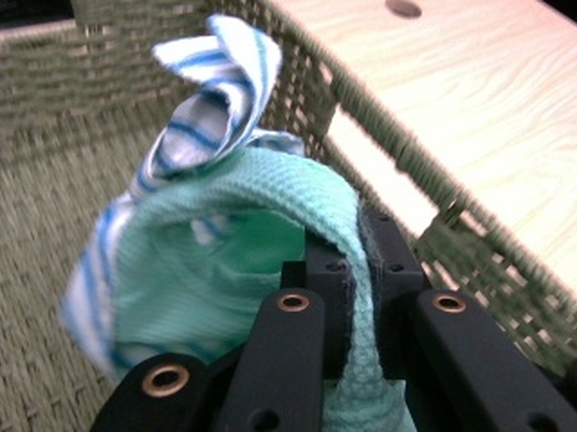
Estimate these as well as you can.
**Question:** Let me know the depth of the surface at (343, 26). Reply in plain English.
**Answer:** About 43.6 centimetres from the camera.

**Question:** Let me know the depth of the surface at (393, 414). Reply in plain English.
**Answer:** About 8.5 centimetres from the camera.

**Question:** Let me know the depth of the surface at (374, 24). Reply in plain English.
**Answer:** About 44.9 centimetres from the camera.

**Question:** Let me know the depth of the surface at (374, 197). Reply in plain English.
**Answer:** About 21.2 centimetres from the camera.

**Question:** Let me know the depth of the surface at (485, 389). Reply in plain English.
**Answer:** About 5.0 centimetres from the camera.

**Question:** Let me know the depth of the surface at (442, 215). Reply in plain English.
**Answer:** About 16.9 centimetres from the camera.

